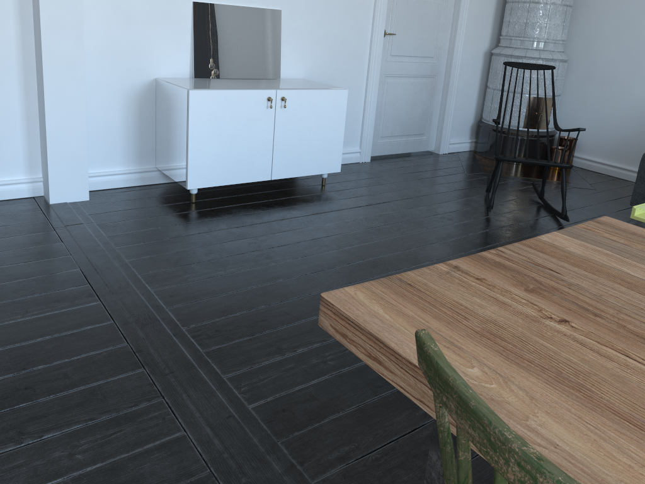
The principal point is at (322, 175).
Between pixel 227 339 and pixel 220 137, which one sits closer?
pixel 227 339

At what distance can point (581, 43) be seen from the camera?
212 inches

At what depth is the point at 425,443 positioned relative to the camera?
1.66m

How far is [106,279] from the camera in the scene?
2464mm

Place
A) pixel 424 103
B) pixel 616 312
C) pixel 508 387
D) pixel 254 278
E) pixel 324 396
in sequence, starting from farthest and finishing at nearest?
pixel 424 103
pixel 254 278
pixel 324 396
pixel 616 312
pixel 508 387

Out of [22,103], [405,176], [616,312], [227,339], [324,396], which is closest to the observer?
[616,312]

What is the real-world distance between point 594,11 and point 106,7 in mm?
4353

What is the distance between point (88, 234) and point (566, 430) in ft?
8.87

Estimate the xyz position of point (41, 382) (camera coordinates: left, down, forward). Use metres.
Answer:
(0.90, 0.66, 1.78)

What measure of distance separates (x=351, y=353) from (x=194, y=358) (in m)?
0.57

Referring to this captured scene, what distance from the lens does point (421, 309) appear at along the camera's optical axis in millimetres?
970

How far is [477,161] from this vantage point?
5411 mm

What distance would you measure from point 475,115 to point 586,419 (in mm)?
5283

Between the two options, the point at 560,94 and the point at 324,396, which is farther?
the point at 560,94

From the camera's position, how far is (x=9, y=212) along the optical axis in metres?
3.14

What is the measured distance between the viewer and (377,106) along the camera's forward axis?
197 inches

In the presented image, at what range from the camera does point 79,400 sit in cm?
171

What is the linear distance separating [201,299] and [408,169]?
2.85 meters

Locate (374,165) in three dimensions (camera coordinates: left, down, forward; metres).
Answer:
(-0.46, -0.09, 4.89)

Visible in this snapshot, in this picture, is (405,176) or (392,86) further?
(392,86)

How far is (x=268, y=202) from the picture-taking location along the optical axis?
12.1ft

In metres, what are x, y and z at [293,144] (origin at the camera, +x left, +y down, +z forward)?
(0.20, -0.22, 3.80)

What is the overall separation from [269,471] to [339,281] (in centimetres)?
121
